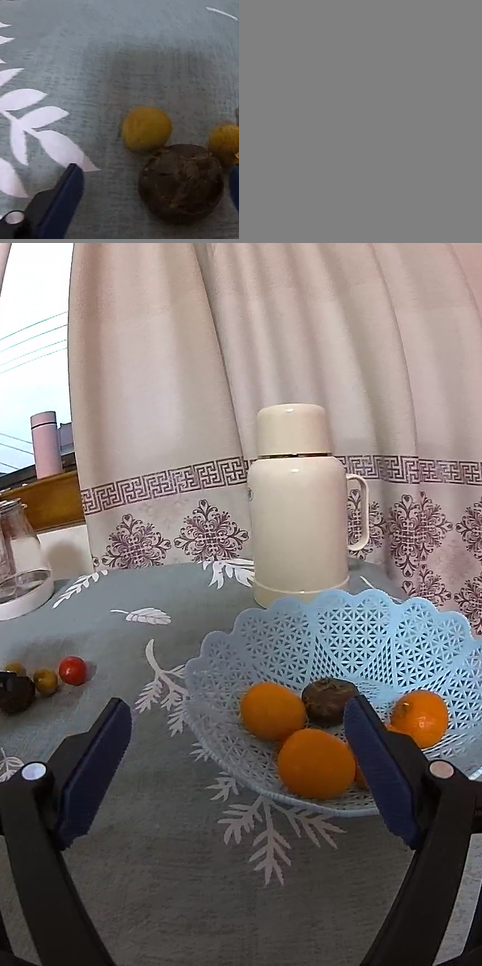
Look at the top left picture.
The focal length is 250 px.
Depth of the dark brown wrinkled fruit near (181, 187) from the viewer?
11.0 centimeters
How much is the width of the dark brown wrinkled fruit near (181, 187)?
4.3 centimeters
